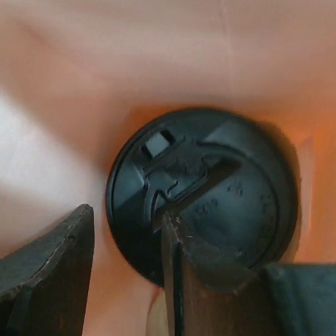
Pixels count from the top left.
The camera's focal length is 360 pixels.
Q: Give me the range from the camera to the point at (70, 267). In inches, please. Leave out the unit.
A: 4.0
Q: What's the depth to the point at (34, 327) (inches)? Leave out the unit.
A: 2.7
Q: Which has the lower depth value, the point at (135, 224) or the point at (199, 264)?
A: point at (199, 264)
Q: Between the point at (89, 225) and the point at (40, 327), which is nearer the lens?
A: point at (40, 327)
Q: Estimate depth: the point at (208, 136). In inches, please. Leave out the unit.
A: 6.0
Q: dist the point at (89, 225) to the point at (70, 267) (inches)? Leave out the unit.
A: 1.2
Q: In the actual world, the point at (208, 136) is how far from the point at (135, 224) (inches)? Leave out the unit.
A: 1.9
